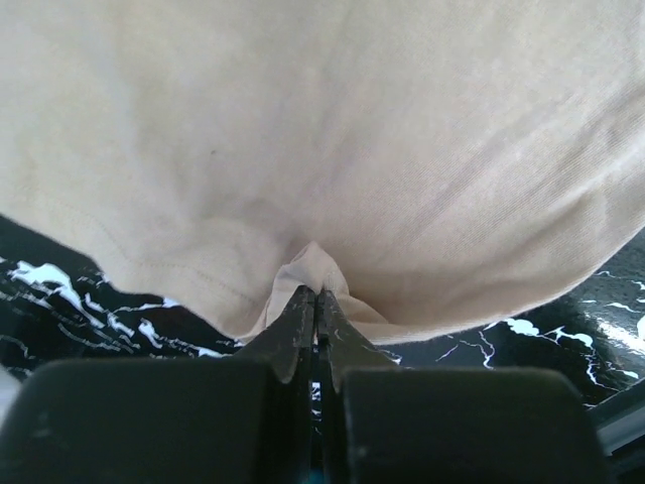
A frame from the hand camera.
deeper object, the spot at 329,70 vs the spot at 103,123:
The spot at 103,123.
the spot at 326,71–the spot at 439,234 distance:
2.9 inches.
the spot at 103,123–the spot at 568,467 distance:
6.8 inches.
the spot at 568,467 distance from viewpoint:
1.1 inches.
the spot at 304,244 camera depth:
6.6 inches.
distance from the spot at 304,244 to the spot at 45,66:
4.6 inches.
